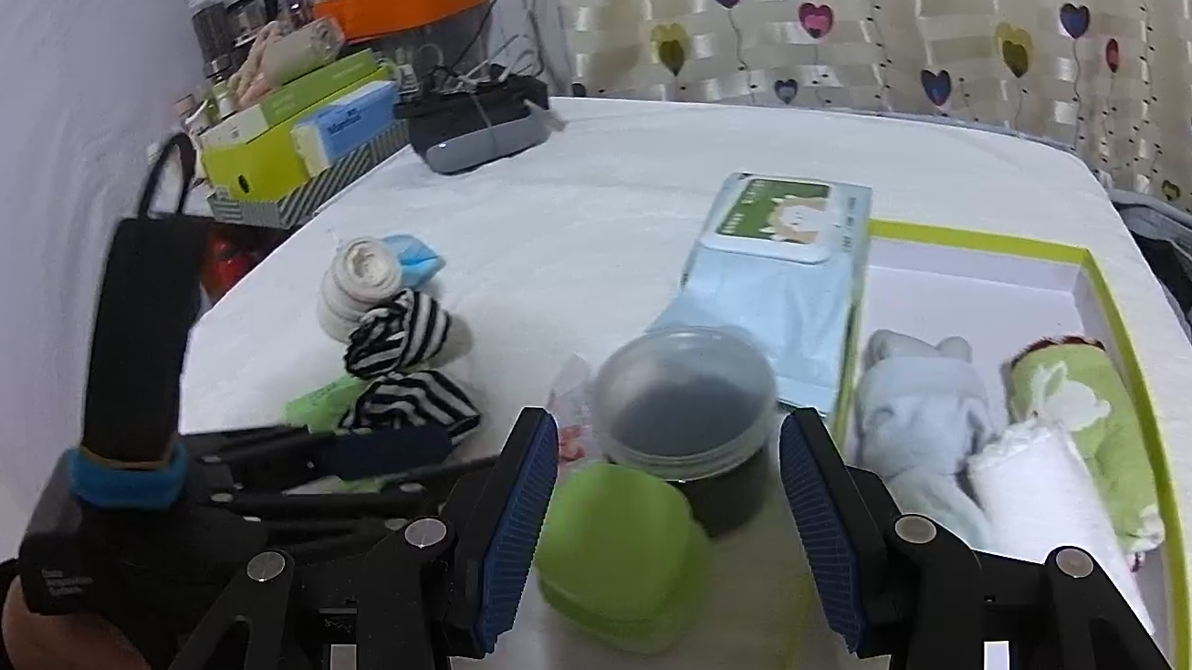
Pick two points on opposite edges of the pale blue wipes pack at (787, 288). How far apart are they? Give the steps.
Physical size ~ 7.7 cm
Edge pixels: (686, 267), (854, 303)
Apparent size = sqrt((854 - 686)**2 + (303 - 267)**2) = 172 px
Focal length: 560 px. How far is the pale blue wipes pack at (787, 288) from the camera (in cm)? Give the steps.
Distance from the camera = focal length * physical size / apparent size = 560 * 7.7 / 172 = 25.1 cm
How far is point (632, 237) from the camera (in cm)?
40.3
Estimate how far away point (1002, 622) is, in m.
0.061
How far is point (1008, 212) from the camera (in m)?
0.378
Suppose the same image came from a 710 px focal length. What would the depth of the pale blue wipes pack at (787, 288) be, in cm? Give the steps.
Distance from the camera = focal length * physical size / apparent size = 710 * 7.7 / 172 = 31.8 cm
